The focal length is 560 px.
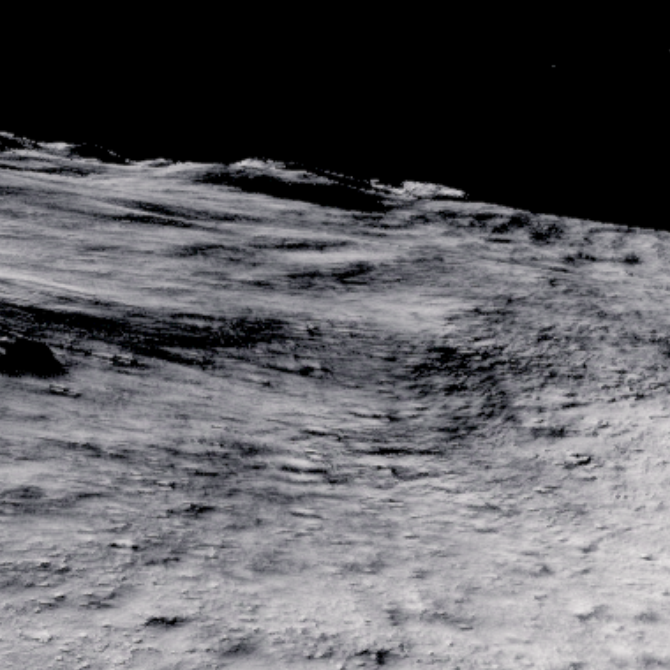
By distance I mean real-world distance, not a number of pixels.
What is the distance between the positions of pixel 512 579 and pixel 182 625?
802 cm

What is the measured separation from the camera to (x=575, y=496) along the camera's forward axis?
804 inches

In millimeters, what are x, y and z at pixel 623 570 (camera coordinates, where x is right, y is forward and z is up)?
(7761, 14080, -6332)

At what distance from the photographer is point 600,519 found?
60.0 feet

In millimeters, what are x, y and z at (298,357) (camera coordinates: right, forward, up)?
(-2056, 33706, -1445)

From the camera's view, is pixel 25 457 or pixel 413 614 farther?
pixel 25 457

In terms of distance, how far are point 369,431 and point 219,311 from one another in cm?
1951

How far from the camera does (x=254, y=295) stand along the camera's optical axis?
4885 cm

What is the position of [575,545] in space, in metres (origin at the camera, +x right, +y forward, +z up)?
(7.11, 15.62, -6.23)

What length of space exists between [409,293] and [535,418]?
115ft

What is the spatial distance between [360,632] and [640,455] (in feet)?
74.4

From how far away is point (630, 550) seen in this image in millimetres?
15745

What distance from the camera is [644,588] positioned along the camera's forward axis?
13.0m

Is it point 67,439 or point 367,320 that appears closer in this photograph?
point 67,439

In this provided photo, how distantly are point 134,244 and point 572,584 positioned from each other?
59.9 metres

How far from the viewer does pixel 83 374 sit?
21.2 m

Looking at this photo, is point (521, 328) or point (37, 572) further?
point (521, 328)

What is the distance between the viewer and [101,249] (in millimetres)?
57265

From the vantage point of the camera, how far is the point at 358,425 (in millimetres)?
24632

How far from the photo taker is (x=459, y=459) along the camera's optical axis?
22848mm

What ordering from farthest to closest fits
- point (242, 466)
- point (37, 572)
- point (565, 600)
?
1. point (242, 466)
2. point (565, 600)
3. point (37, 572)

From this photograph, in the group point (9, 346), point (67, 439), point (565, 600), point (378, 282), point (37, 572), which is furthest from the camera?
point (378, 282)

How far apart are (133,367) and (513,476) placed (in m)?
16.2
